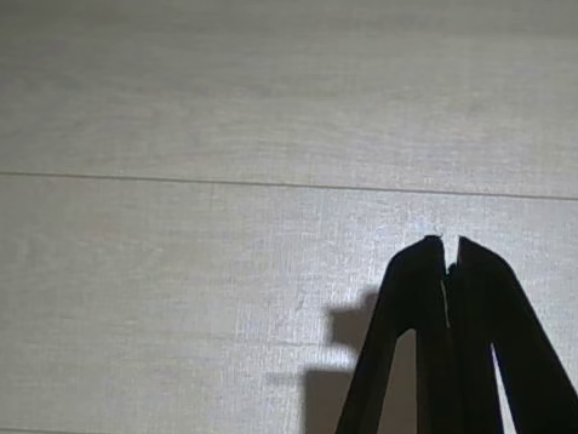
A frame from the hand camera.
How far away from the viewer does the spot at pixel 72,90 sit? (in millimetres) 654 millimetres
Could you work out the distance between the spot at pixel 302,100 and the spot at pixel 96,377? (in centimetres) 26.5 centimetres
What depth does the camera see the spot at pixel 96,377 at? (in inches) 24.2 inches
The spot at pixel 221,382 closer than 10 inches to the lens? No
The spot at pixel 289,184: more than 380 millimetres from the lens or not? Yes
